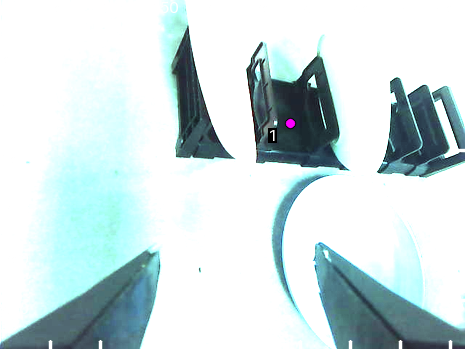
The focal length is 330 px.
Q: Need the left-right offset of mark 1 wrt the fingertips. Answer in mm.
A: Probably 67 mm to the right.
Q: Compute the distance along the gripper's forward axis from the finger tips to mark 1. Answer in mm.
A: 313 mm ahead.
